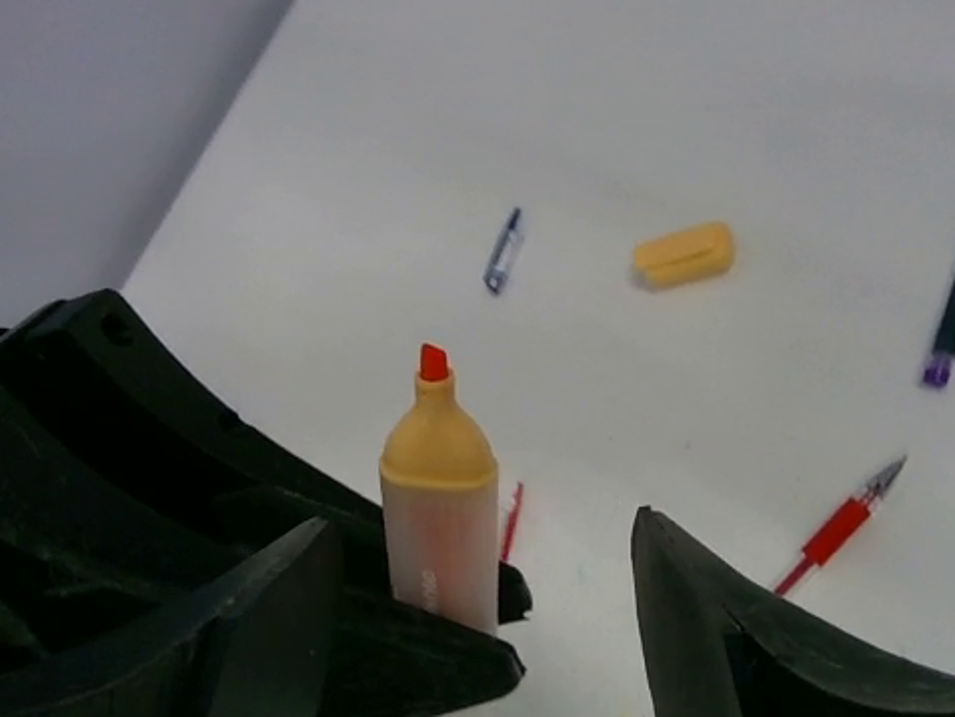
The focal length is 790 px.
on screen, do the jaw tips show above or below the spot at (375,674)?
The jaw tips appear above the spot at (375,674) in the camera image.
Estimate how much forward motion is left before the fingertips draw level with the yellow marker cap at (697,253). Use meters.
0.21 meters forward.
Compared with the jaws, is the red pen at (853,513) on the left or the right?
It's right for the red pen at (853,513).
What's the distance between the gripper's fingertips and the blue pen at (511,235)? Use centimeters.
The gap is 32 centimeters.
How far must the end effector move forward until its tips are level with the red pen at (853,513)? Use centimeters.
Approximately 9 centimeters.
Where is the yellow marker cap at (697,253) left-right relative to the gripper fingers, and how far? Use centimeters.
Just about 9 centimeters to the right.
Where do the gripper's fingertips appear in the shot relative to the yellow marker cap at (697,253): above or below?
In the shot, the gripper's fingertips are below the yellow marker cap at (697,253).
